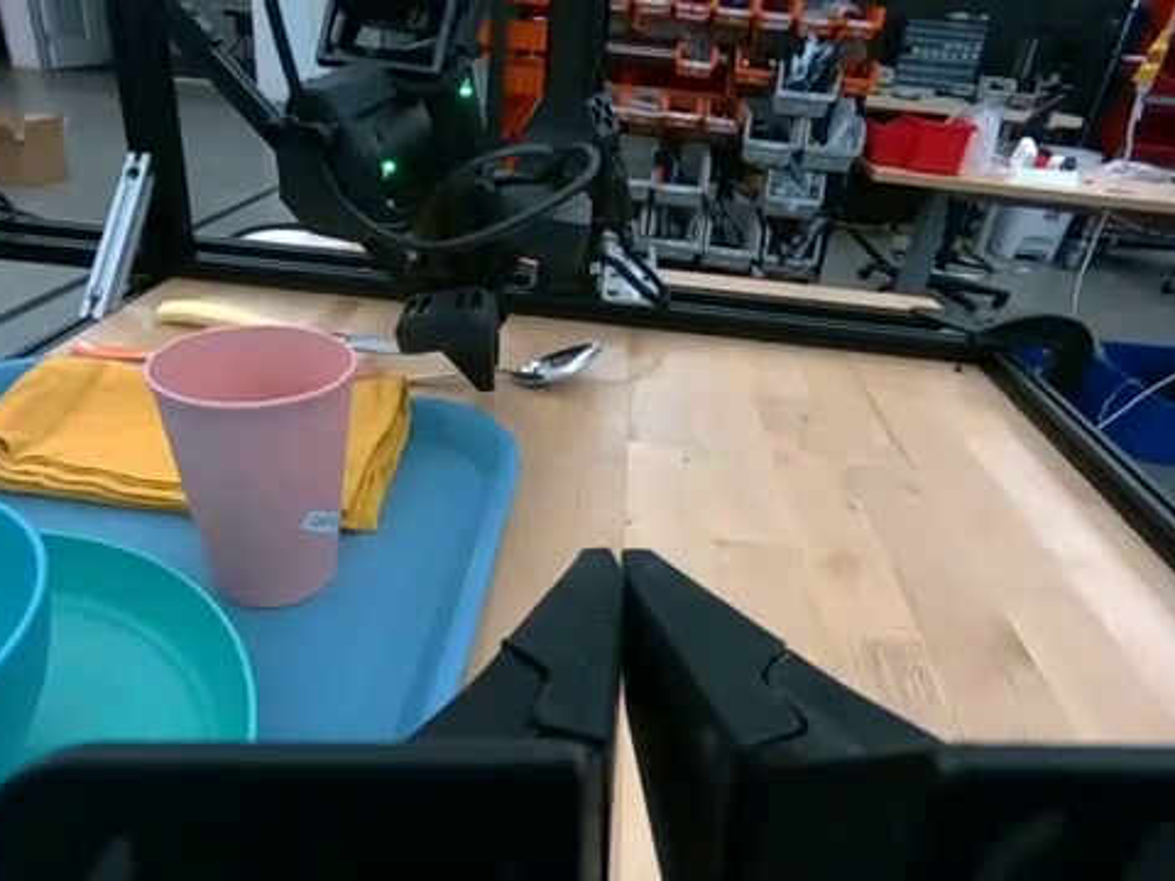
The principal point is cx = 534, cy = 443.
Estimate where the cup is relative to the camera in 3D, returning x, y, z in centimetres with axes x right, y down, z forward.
-12.4, -2.9, 35.1
